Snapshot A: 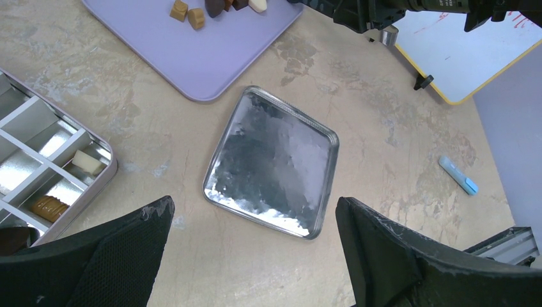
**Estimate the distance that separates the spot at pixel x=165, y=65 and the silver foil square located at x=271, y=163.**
7.9 inches

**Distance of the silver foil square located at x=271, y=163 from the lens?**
16.0 inches

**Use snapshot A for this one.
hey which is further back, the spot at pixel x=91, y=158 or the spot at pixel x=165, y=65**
the spot at pixel x=165, y=65

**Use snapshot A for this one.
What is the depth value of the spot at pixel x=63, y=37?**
12.9 inches

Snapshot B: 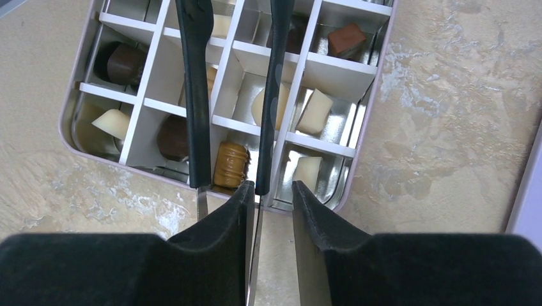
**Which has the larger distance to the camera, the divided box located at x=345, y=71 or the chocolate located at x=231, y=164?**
the chocolate

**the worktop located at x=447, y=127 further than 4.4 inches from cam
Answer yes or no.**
yes

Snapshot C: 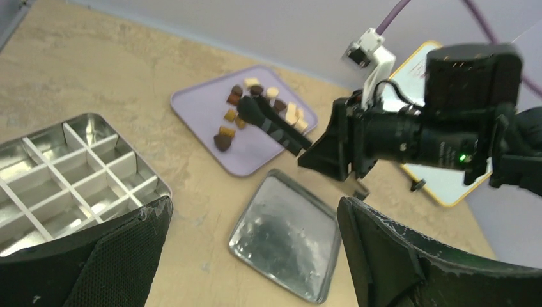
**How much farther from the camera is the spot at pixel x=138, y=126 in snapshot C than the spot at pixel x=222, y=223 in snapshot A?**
4.4 inches

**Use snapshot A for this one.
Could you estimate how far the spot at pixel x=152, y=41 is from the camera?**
14.7 inches

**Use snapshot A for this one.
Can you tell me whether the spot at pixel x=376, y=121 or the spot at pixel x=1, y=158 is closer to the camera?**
the spot at pixel x=1, y=158

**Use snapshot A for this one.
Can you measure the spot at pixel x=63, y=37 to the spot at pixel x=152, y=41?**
3.9 inches

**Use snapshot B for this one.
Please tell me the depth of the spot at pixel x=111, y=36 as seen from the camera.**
7.4 inches

